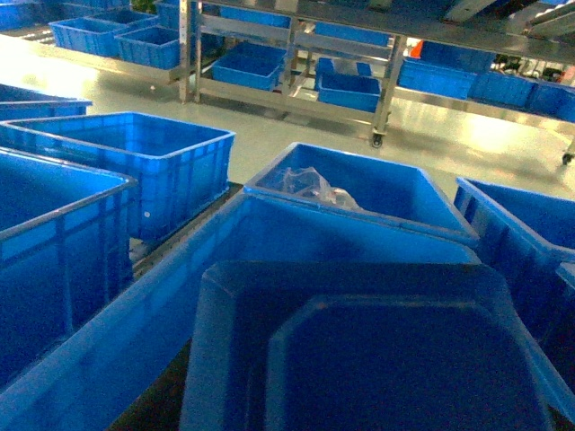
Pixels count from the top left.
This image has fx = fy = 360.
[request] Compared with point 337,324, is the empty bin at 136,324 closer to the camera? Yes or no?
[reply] No.
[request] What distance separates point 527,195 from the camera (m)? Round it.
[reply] It's roughly 0.90 metres from the lens.
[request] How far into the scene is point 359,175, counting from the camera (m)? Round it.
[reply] Close to 0.95 metres.
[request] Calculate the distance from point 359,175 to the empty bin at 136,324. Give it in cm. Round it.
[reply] About 77 centimetres apart.
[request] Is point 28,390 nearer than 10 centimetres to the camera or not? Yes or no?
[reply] No.
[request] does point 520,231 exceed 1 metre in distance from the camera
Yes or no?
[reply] No.
